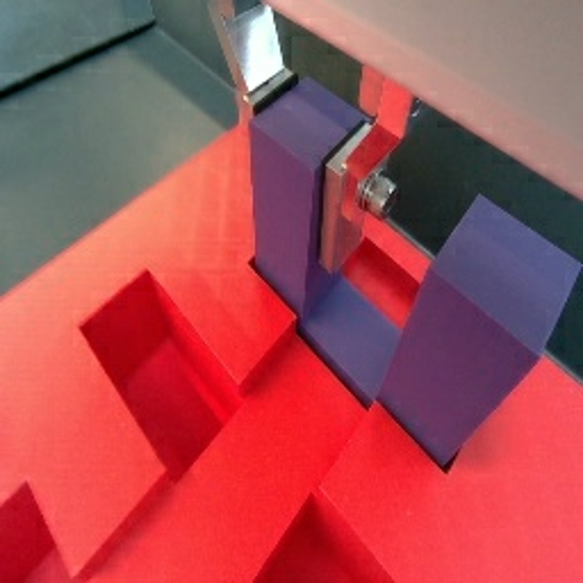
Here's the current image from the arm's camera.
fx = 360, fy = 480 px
> Do you think the surface at (226, 149) or the surface at (89, 85) is closer to the camera?
surface at (226, 149)
> how far between the surface at (506, 556) and the surface at (55, 324)
(in centimetres)
17.9
> Compute the depth of the surface at (506, 556) in camera coordinates. (in centimetres)
11.5
> Which has the lower depth value, the surface at (417, 210) or the surface at (206, 242)?
surface at (206, 242)
> how far away is the surface at (30, 559) from the camera in this shot
(in centimetres)
14.1
